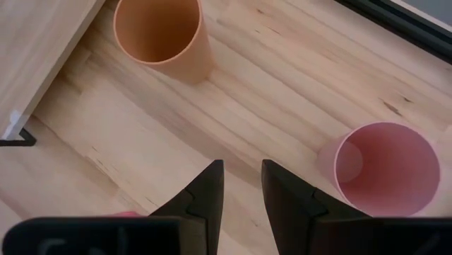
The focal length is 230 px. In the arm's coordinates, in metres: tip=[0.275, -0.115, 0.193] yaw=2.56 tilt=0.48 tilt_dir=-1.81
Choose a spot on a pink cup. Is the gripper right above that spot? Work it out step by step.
Pink cup: pixel (385, 170)
Spot straight below the gripper: (258, 157)
Offset right in the picture ~ 0.135 m
Offset up in the picture ~ -0.013 m
Picture right, in the arm's axes = (cos(yaw), sin(yaw)) = (cos(2.56), sin(2.56)) = (-0.836, 0.549)
Picture up, in the arm's axes = (-sin(yaw), cos(yaw)) = (-0.549, -0.836)
Move = offset right * picture right + offset up * picture up = 0.135 * (-0.836, 0.549) + (-0.013) * (-0.549, -0.836) = (-0.106, 0.085) m
Goal = tip + move = (0.275, -0.115) + (-0.106, 0.085) = (0.169, -0.030) m
Distance to move = sqrt((-0.106)**2 + 0.085**2) = 0.136 m
Lined up (within 0.02 m)? 0.136 >= 0.02, so no
